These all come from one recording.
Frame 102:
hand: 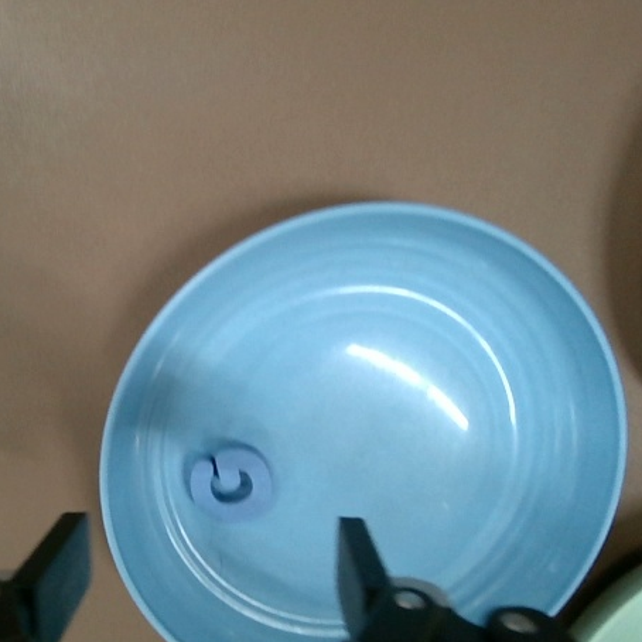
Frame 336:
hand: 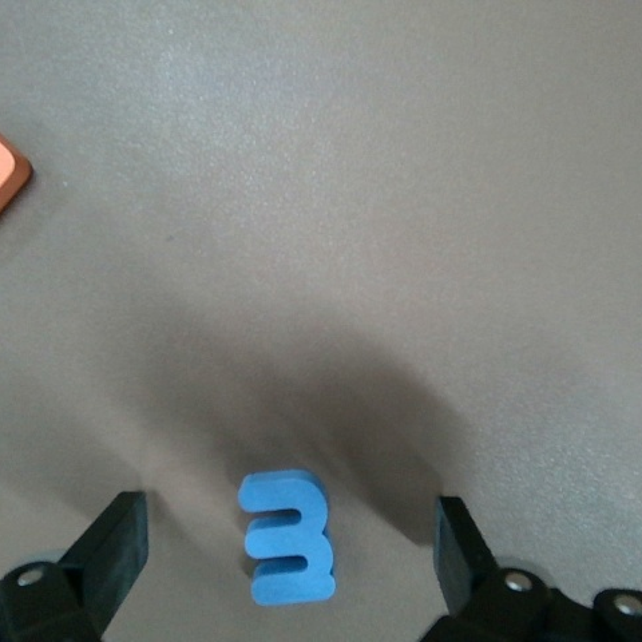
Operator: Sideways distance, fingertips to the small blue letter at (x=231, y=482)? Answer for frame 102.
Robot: right 0.4 cm
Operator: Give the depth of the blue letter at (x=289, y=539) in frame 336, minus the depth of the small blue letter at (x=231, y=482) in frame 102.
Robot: -7.0 cm
